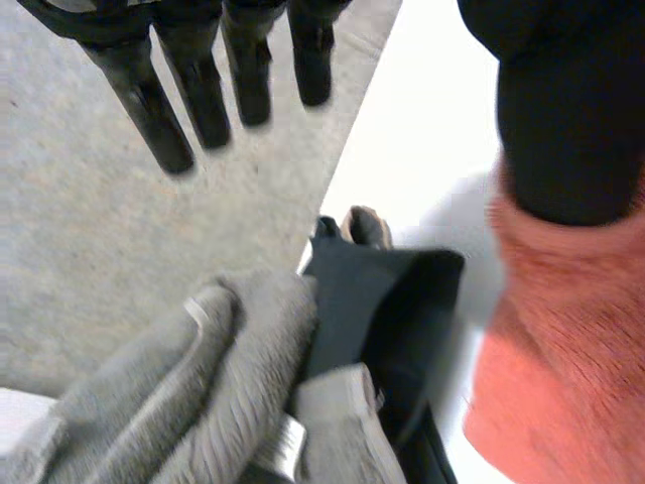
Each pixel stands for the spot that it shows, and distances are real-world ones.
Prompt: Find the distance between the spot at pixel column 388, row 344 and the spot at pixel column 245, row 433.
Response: About 7.3 cm.

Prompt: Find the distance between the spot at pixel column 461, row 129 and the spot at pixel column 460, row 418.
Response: About 17.4 cm.

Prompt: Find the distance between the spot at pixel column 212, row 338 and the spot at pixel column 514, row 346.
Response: About 16.1 cm.

